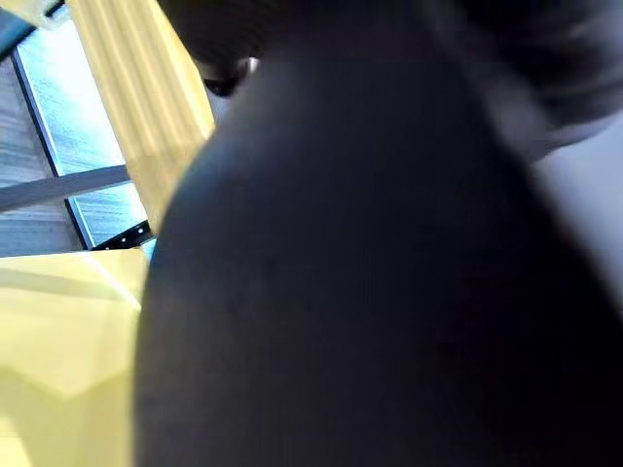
What's the camera's distance to the spot at pixel (219, 50)? Measure in centimeters. Answer: Around 7.1 centimeters
Give the depth of the spot at pixel (293, 284) relative to the camera. Measure in centimeters. Answer: Around 6.6 centimeters
What is the depth value of the spot at pixel (597, 128)? Measure in centimeters. Answer: Around 4.7 centimeters
Depth-wise, which is further back, the spot at pixel (202, 323) or the spot at pixel (321, 239)? Answer: The spot at pixel (202, 323)
Roughly how far is the spot at pixel (293, 284) from the spot at pixel (202, 323) in the actual scene? Measure in centimeters. Answer: Around 3.2 centimeters
